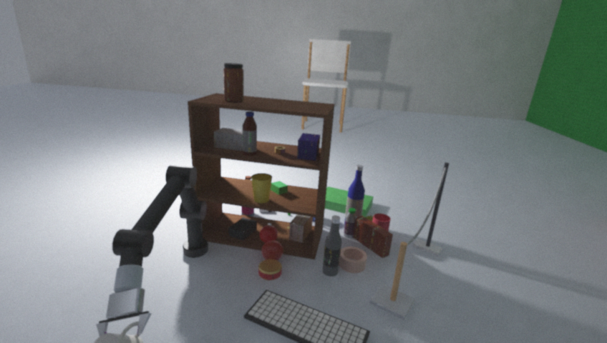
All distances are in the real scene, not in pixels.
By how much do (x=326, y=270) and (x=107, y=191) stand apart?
127.0cm

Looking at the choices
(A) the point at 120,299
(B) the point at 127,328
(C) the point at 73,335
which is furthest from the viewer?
(C) the point at 73,335

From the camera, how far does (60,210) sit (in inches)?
60.24

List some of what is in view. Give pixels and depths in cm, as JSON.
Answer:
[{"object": "block", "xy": [279, 187], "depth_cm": 135.4}, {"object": "mug", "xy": [120, 337], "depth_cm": 74.6}, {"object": "box", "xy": [308, 146], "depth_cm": 120.6}]

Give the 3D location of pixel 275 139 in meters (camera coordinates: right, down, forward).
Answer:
(-0.241, -0.278, 2.868)

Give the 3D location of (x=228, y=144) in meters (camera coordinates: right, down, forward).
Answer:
(-0.292, -0.105, 1.280)

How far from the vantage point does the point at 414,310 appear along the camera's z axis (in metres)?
1.074

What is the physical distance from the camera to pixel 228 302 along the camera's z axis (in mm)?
1057

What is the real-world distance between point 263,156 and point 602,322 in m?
1.265

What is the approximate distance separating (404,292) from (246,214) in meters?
0.785

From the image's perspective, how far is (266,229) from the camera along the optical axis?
4.375 feet

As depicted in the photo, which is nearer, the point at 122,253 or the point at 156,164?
the point at 122,253

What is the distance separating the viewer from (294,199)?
4.386 feet

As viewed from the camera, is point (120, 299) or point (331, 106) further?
point (331, 106)

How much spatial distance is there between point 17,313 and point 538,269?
182.5cm

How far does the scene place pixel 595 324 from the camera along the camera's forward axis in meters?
1.066

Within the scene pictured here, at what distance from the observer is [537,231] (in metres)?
1.614

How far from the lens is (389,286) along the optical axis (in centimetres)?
115.1
